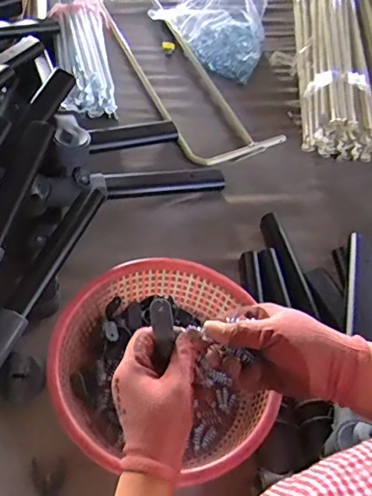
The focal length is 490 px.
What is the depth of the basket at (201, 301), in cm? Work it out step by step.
Opposite edges: (50, 396), (280, 396)
Actual size ≈ 32.1 cm
Apparent size = 280 - 50 = 230 px
Distance = focal length × actual size / apparent size = 490 × 32.1 / 230 = 68.4 cm
